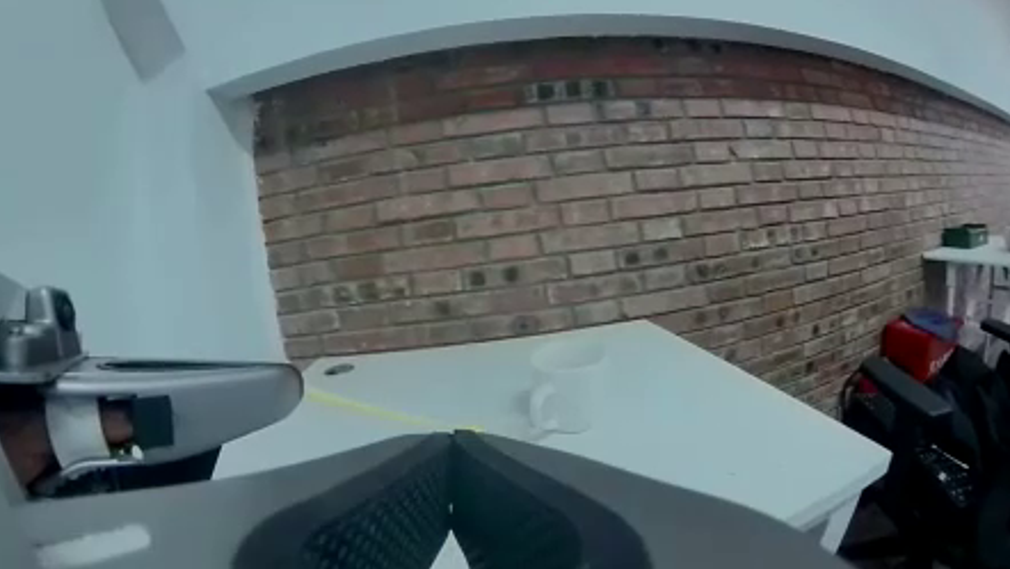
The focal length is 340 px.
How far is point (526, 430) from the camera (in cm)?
41.5
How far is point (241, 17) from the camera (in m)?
0.589
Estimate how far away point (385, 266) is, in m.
0.789
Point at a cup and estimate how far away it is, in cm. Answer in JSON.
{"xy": [576, 398], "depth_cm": 37.4}
